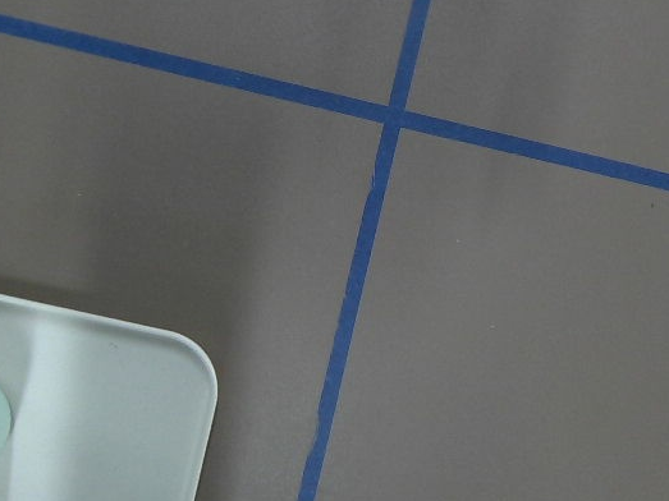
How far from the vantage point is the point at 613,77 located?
1.118ft

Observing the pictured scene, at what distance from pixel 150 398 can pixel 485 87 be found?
0.264m

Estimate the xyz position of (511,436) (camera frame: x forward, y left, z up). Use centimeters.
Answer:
(35.3, -10.6, -11.2)

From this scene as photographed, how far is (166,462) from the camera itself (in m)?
0.346

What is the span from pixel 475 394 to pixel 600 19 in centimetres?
23.3

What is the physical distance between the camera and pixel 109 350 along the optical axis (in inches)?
13.46

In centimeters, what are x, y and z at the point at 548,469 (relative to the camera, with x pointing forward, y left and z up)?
(35.5, -13.0, -13.3)

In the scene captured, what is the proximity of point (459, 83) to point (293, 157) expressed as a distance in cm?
10.6

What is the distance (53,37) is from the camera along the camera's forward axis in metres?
0.335

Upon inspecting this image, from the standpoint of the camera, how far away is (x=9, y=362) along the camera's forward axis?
342mm

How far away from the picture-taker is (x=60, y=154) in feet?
1.113

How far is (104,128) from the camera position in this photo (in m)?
0.339

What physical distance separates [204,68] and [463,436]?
264mm

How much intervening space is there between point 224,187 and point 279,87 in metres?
0.065

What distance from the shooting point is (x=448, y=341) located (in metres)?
0.349

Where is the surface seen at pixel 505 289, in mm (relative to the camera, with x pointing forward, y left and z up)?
(348, -102, -23)

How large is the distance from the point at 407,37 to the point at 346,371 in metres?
0.198

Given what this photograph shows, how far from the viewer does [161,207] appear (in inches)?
13.47
